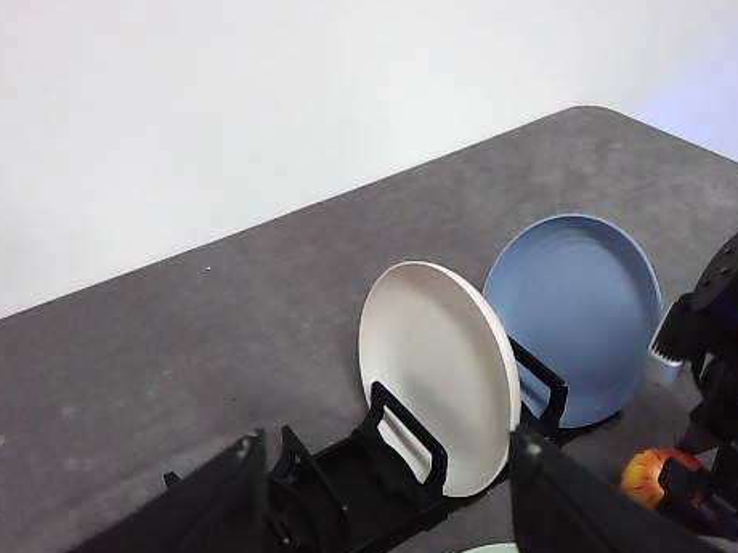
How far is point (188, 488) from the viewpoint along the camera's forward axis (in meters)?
0.10

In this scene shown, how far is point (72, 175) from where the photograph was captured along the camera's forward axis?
84.2 cm

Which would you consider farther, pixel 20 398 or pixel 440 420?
pixel 20 398

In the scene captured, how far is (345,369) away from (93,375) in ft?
0.88

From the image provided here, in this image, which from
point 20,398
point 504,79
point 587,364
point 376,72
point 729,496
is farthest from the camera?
point 504,79

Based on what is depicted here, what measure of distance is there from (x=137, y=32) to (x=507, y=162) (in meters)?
0.54

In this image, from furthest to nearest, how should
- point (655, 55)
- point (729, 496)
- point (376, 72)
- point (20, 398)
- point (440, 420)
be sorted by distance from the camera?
1. point (655, 55)
2. point (376, 72)
3. point (20, 398)
4. point (440, 420)
5. point (729, 496)

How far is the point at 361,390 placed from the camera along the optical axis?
743mm

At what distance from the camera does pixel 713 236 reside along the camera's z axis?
907mm

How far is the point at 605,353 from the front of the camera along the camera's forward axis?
0.67 m

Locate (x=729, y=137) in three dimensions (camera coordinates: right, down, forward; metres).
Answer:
(0.762, -0.295, 1.540)

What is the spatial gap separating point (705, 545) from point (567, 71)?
118.5 cm

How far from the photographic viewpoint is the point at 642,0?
1195 mm

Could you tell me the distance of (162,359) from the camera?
0.80 metres

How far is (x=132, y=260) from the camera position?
0.93 m

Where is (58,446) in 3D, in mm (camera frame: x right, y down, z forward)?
(-298, 164, 706)

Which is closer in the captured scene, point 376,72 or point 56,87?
point 56,87

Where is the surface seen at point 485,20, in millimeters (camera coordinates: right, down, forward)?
(165, -362, 1043)

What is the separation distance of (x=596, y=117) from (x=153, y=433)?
2.793ft

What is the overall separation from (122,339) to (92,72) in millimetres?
290

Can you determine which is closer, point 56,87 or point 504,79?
point 56,87

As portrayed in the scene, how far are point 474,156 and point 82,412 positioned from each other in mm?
665

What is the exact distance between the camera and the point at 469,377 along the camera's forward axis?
1.958 ft
